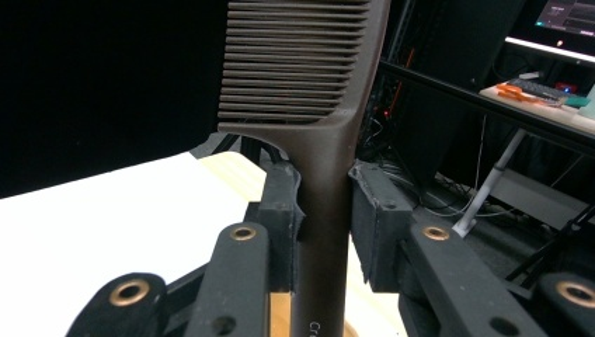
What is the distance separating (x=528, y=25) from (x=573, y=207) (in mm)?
730

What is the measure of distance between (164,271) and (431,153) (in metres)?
1.448

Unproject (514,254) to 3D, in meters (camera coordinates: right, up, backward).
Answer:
(1.026, -0.410, -1.428)

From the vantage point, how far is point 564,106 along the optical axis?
3.054 feet

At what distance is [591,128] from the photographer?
785 millimetres

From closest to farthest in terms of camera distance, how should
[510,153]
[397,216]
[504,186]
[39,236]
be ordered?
[397,216] → [39,236] → [510,153] → [504,186]

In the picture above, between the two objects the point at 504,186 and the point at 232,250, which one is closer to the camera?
the point at 232,250

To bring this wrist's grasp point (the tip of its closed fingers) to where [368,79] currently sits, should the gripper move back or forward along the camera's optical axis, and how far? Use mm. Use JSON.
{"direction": "back", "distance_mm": 21}

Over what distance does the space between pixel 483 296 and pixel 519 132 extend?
1.438 meters

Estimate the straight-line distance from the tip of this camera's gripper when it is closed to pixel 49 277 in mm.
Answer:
311

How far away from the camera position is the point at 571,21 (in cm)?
107.0

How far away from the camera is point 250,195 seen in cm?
44.6

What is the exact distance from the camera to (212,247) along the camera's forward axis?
35.1 centimetres

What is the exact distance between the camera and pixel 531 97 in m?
0.955

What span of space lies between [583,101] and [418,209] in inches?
32.78

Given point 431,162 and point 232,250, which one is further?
point 431,162

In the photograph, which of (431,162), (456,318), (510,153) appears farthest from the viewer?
(431,162)

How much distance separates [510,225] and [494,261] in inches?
14.82

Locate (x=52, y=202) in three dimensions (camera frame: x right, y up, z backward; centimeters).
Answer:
(-28.9, -4.1, -35.8)

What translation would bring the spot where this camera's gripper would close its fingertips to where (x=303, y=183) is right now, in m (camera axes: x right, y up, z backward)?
(-0.007, 0.002, 0.019)

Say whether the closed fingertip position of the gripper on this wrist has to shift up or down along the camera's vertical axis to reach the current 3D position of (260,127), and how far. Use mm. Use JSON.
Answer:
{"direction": "up", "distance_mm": 19}

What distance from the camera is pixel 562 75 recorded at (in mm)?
1228

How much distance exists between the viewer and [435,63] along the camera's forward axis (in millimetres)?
1545

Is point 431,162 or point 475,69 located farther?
point 431,162

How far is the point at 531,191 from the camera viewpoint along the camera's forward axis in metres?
1.280

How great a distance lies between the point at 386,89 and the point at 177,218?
5.541 feet

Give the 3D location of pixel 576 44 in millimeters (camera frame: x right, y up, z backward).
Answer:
(992, 440, -1079)
